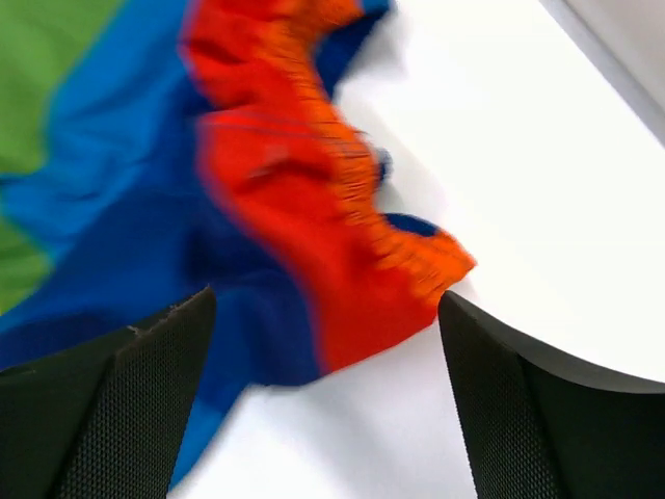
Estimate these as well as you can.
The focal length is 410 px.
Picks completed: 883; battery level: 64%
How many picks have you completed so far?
I have completed 883 picks.
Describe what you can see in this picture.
Two dark, textured gripper fingers are open near some crumpled red, orange and blue fabric on a white surface, with something green at the upper left.
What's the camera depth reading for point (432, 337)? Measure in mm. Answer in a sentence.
Its depth is about 291 mm.
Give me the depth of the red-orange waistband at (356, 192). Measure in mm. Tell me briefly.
Roughly 223 mm from the viewpoint.
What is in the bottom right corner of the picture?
It is one of my black, textured gripper fingers.
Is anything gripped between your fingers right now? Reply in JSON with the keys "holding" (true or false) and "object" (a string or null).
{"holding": false, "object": null}
